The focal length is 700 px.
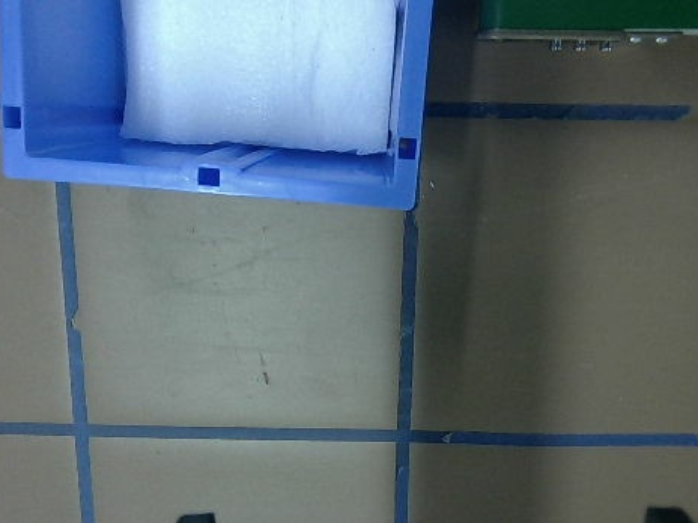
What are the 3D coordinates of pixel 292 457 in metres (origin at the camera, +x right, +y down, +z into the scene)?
(-0.043, 0.149, 0.526)

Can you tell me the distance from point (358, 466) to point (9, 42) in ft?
1.188

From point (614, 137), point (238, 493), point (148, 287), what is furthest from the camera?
point (238, 493)

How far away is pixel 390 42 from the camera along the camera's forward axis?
427 millimetres

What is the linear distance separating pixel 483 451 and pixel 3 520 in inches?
14.76

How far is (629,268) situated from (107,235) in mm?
367

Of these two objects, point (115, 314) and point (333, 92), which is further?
point (115, 314)

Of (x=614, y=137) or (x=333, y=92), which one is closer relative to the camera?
(x=333, y=92)

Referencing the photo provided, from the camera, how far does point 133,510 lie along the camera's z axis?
539 millimetres

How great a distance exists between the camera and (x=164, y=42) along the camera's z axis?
430mm

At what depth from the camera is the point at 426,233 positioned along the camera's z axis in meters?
0.486

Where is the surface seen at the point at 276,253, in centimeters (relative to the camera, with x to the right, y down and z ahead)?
(-5.1, -0.6, 49.3)

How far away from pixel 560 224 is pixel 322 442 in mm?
236

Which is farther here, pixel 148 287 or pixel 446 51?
pixel 148 287

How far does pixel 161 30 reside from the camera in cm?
42.9

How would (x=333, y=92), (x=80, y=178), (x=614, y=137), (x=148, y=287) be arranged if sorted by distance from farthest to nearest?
(x=148, y=287)
(x=614, y=137)
(x=333, y=92)
(x=80, y=178)

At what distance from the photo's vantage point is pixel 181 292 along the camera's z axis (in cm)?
50.1

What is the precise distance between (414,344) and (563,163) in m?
0.164

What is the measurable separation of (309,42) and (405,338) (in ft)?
0.700

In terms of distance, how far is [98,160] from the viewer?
35.1 centimetres

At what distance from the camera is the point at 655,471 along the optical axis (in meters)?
0.519

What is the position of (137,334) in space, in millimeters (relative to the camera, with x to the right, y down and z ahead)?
(-153, 53, 509)

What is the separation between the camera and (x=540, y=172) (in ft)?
1.558
